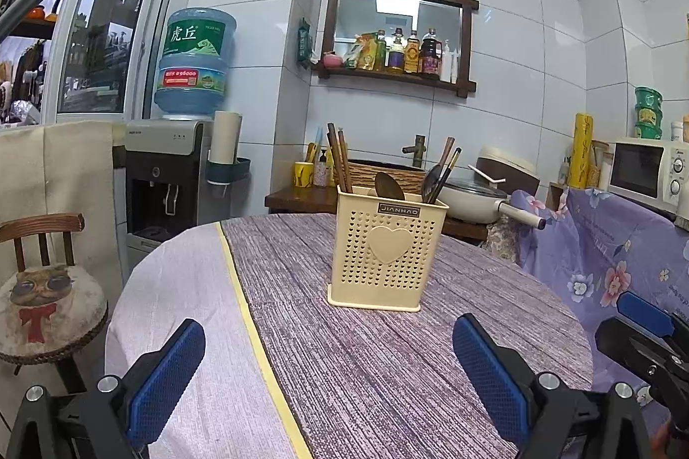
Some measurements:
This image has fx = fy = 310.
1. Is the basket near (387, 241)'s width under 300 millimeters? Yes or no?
yes
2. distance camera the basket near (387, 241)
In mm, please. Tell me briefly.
The basket near (387, 241) lies at roughly 377 millimeters from the camera.
